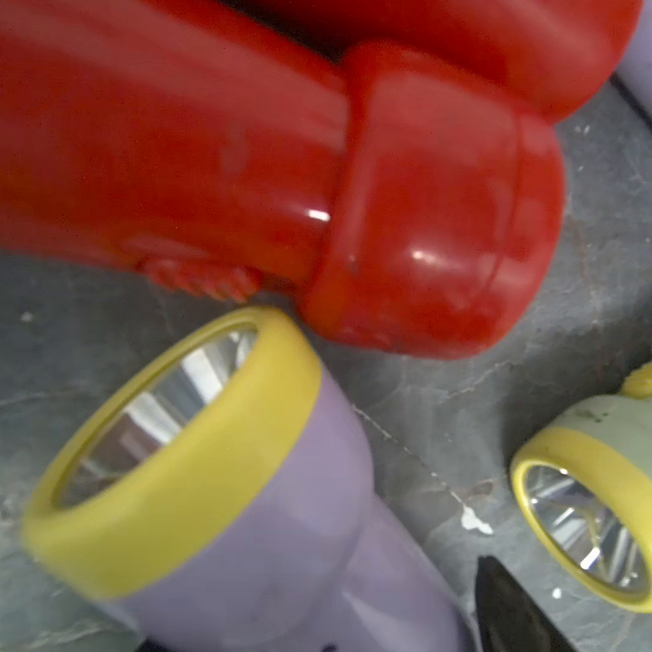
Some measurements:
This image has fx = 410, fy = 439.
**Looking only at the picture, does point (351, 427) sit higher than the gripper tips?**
yes

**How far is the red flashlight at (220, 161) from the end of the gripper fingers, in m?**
0.086

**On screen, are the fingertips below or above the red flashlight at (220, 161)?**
below

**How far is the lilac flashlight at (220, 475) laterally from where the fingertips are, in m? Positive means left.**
+0.016

